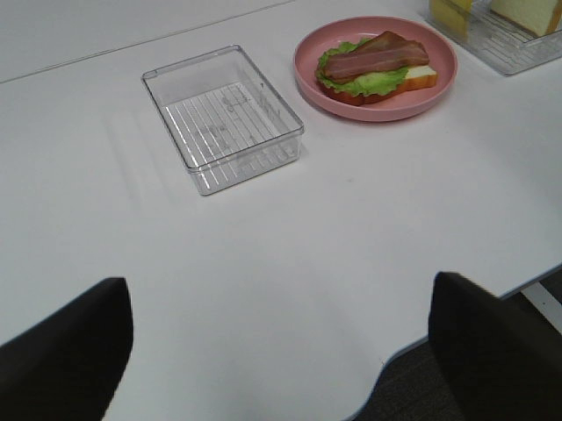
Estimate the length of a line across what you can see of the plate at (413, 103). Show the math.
Physical size ≈ 20.4 cm
Opposite edges: (294, 68), (456, 68)
Apparent size = 456 - 294 = 162 px
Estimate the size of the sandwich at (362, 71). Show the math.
Physical size ≈ 14.3 cm
Opposite edges: (318, 84), (426, 53)
Apparent size = sqrt((426 - 318)^2 + (84 - 53)^2) = 112 px
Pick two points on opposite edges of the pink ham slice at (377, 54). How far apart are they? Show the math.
Physical size ≈ 13.2 cm
Opposite edges: (325, 66), (422, 44)
Apparent size = sqrt((422 - 325)^2 + (66 - 44)^2) = 99 px
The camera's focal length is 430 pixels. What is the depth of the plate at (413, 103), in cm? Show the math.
Depth = focal length * physical size / apparent size = 430 * 20.4 / 162 = 54.1 cm
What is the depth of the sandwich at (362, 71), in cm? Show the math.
Depth = focal length * physical size / apparent size = 430 * 14.3 / 112 = 54.9 cm
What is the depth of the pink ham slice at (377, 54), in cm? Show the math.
Depth = focal length * physical size / apparent size = 430 * 13.2 / 99 = 57.3 cm
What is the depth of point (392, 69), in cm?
54.8
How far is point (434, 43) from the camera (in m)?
0.588
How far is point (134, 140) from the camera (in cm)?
53.1
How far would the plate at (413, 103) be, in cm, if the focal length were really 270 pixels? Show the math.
Depth = focal length * physical size / apparent size = 270 * 20.4 / 162 = 34.0 cm
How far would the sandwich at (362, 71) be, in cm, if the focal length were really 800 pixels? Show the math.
Depth = focal length * physical size / apparent size = 800 * 14.3 / 112 = 102.1 cm
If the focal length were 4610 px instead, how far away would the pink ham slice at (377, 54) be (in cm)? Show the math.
Depth = focal length * physical size / apparent size = 4610 * 13.2 / 99 = 614.7 cm
